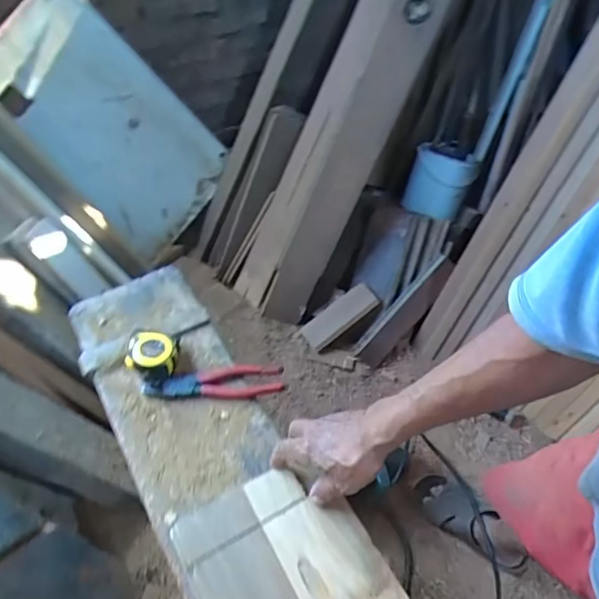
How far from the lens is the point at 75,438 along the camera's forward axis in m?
0.978

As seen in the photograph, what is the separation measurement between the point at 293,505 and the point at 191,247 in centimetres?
118.2

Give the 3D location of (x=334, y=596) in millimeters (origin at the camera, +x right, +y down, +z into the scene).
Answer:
(36, 306, 534)

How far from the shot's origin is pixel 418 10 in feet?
3.774

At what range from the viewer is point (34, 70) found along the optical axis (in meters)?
1.108

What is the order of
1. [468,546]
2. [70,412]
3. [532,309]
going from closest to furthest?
[532,309] < [70,412] < [468,546]

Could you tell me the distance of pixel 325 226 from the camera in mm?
1622

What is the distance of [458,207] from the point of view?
1.505 metres

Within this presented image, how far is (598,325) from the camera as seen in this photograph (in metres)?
0.345

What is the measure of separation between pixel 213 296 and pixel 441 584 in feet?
2.945

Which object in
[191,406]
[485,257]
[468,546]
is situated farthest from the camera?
[485,257]

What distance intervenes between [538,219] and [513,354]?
858 mm

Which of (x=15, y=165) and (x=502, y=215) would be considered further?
(x=502, y=215)

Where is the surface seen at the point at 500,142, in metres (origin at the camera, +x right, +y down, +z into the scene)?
(0.592, -0.463, 1.532)

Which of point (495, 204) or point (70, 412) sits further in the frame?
point (495, 204)

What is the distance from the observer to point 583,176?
1128 mm

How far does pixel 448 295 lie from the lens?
1.361 m

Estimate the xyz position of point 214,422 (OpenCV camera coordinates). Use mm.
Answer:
(-115, 166, 699)

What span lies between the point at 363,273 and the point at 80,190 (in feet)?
2.502

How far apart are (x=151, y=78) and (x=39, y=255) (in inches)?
19.00

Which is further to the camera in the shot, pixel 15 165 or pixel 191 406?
pixel 15 165

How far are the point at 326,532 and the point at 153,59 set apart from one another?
1.280 m

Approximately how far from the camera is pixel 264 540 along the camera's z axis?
0.571m
